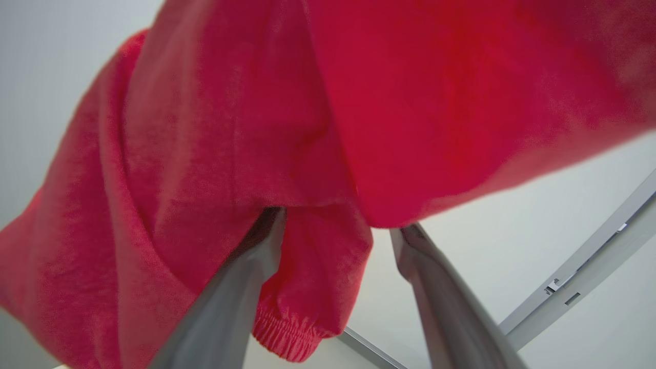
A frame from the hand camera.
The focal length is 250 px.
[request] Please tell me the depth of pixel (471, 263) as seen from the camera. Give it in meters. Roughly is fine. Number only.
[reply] 0.55
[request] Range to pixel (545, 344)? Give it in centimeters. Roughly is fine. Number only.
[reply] 53
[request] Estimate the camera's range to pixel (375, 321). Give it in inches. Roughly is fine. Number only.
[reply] 26
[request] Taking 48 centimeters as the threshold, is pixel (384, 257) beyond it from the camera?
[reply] yes
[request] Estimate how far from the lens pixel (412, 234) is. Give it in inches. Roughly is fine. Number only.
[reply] 3
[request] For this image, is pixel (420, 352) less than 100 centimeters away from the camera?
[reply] yes
